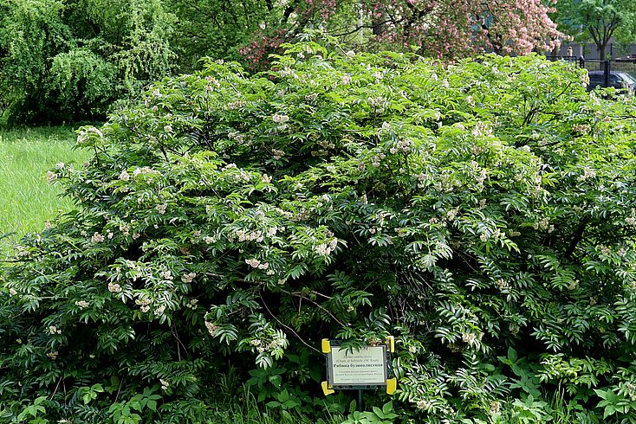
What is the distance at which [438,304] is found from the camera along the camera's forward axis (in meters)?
4.33

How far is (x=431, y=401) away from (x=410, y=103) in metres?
1.89

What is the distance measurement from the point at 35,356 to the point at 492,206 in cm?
269

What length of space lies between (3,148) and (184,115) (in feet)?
32.4

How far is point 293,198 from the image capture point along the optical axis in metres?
4.61

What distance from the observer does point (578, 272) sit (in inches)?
182

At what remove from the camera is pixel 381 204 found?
176 inches

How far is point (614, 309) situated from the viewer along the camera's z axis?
4.40m

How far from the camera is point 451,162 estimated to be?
447 centimetres

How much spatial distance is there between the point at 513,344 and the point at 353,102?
170 cm

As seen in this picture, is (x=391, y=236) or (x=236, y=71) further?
(x=236, y=71)

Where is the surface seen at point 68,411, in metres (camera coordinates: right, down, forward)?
(-1.35, 1.09, 4.58)

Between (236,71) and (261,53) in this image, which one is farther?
(261,53)

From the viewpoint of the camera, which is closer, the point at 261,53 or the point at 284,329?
the point at 284,329

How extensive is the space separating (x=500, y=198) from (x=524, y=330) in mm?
771

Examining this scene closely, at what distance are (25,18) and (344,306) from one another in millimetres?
14916

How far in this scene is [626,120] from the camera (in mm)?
5240

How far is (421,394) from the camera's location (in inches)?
163

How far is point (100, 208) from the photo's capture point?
16.3 ft

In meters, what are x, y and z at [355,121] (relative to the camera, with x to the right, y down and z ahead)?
(0.23, -0.56, 5.03)

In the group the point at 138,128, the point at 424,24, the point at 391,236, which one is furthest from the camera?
the point at 424,24

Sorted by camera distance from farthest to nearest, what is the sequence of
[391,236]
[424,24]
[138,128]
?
[424,24] → [138,128] → [391,236]

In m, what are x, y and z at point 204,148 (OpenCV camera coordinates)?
(-0.72, -0.41, 5.25)
